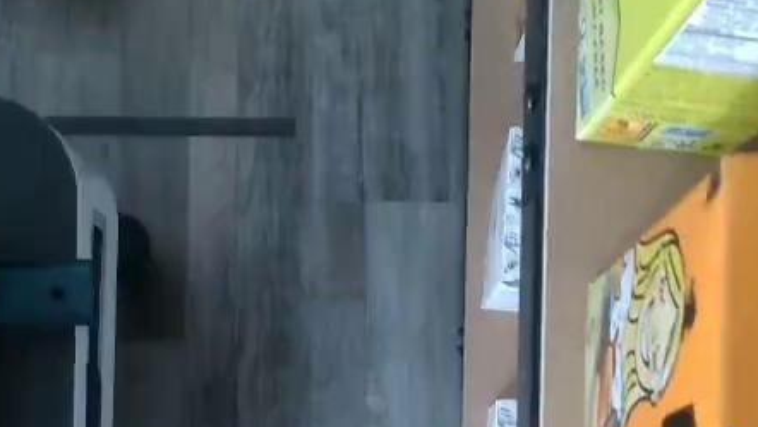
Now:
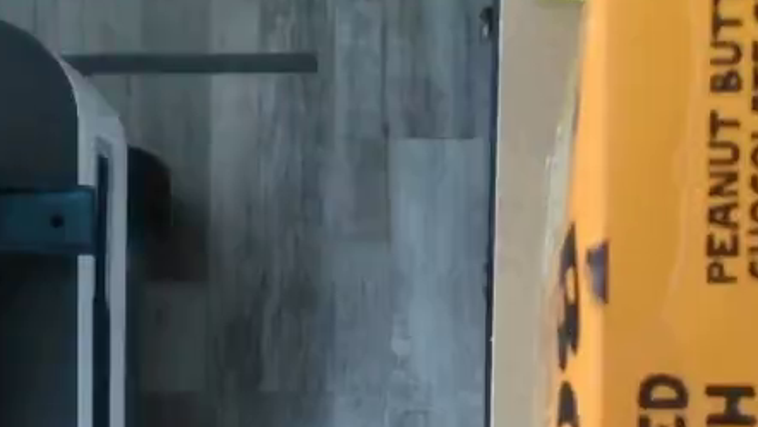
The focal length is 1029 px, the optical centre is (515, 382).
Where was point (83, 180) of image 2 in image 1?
[81, 254]
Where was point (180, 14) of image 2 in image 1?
[160, 78]
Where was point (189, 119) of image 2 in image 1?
[167, 180]
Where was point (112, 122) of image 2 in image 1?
[108, 197]
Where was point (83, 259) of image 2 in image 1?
[79, 330]
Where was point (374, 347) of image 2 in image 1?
[349, 404]
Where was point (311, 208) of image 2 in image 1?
[287, 268]
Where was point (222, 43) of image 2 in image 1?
[200, 108]
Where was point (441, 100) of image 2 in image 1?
[415, 165]
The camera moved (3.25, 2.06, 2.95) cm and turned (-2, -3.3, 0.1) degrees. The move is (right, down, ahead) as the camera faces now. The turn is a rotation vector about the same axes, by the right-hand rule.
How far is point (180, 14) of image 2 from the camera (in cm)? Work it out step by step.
Match in image 1: (160, 78)
Lens distortion: small
With the camera's turn undone = (160, 78) rotated by (2, 3.3, -0.1) degrees = (221, 45)
Shift in x = 221 − 180 = 41 px
Pixels from centre = 221 − 515 = -294 px
Depth = (focal length × move right − pixels from centre × move ahead) ÷ shift = (1029 × 3.25 − (-294) × 2.95) ÷ 41 = (3344.25 − (-867.3)) ÷ 41 = 4211.55 ÷ 41 = 102.7 cm
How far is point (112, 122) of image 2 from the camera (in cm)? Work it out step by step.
Match in image 1: (108, 197)
Lens distortion: small
With the camera's turn undone = (108, 197) rotated by (2, 3.3, -0.1) degrees = (172, 165)
Shift in x = 172 − 112 = 60 px
Pixels from centre = 172 − 515 = -343 px
Depth = (focal length × move right − pixels from centre × move ahead) ÷ shift = (1029 × 3.25 − (-343) × 2.95) ÷ 60 = (3344.25 − (-1011.85)) ÷ 60 = 4356.1 ÷ 60 = 72.6 cm
